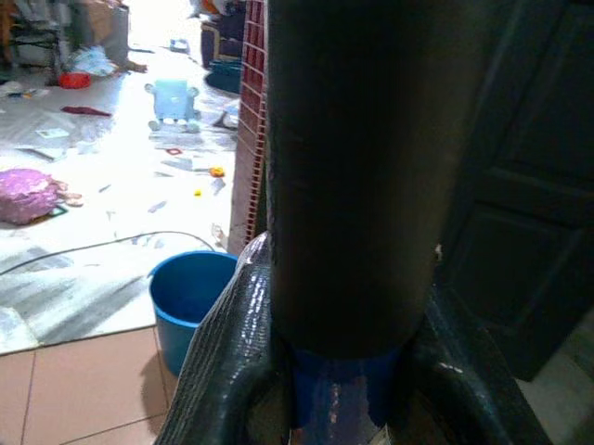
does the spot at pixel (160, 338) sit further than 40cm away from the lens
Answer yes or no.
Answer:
Yes
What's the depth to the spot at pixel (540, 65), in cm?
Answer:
About 80.9cm
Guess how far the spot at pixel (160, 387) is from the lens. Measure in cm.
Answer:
About 92.7cm
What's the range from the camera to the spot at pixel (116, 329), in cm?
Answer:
About 104.6cm
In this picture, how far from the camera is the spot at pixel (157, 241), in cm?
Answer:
About 140.6cm
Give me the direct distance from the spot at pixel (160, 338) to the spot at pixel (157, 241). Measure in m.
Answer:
About 0.574m
